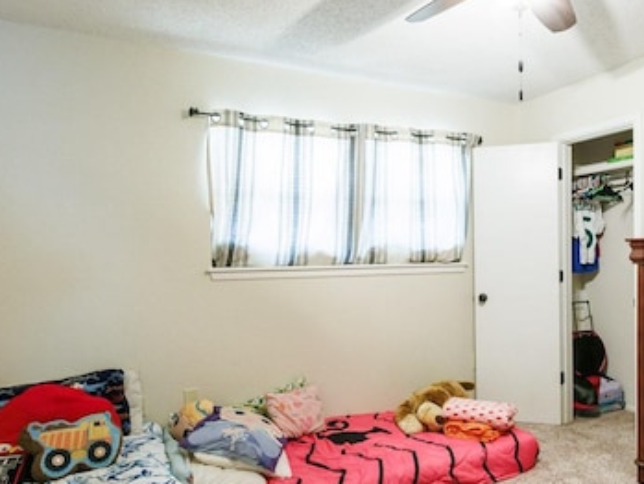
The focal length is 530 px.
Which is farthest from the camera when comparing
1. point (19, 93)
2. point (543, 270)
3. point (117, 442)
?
point (543, 270)

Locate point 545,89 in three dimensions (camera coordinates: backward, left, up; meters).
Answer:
(-3.78, -1.67, 1.13)

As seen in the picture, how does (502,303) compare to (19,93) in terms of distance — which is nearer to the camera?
(19,93)

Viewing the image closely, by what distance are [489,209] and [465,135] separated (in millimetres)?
594

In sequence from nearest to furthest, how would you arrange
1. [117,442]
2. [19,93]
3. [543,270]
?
[117,442]
[19,93]
[543,270]

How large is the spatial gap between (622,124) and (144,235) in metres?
3.03

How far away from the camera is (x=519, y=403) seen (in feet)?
12.0

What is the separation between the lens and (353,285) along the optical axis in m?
3.63

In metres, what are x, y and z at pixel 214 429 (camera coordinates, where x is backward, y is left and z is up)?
(-2.70, 0.52, -0.95)

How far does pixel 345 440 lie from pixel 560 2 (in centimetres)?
248

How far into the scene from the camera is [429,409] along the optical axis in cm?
322

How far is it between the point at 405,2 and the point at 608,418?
10.6 ft

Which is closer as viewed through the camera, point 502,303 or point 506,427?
point 506,427

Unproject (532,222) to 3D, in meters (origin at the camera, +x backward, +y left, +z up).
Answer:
(-3.71, -1.56, 0.14)

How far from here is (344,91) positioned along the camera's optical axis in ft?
12.1

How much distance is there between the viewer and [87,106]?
3143 mm

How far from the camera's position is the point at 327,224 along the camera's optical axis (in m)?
3.57

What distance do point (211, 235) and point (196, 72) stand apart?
0.97 meters

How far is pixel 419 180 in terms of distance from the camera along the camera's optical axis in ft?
12.5

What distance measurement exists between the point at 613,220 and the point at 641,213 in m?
1.07

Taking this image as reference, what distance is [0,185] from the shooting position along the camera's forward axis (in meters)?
2.99

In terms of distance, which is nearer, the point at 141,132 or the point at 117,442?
the point at 117,442

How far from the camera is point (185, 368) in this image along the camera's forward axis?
323 centimetres
